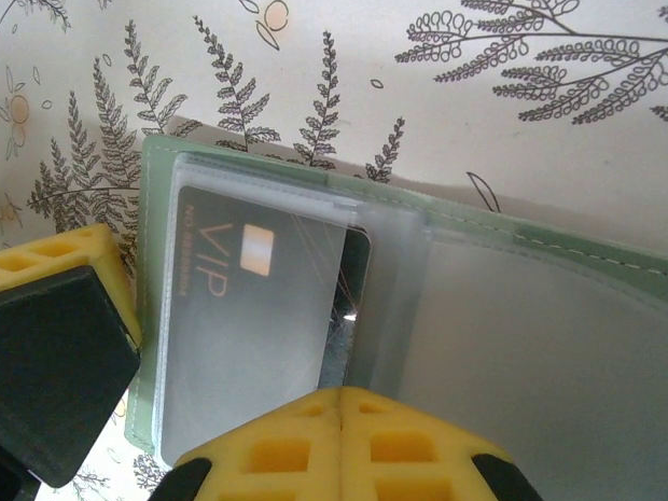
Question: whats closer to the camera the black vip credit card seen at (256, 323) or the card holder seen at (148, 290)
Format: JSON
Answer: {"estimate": "black vip credit card"}

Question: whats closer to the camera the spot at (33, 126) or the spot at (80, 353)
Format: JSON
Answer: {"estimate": "spot at (80, 353)"}

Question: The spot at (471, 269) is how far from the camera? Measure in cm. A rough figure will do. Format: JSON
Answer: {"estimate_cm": 9}

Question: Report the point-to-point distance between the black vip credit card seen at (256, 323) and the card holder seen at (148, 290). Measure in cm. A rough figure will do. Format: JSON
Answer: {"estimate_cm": 5}

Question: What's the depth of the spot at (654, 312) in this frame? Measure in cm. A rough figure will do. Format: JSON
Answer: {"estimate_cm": 7}

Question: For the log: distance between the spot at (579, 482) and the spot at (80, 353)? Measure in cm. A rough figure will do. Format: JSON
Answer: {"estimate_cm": 12}

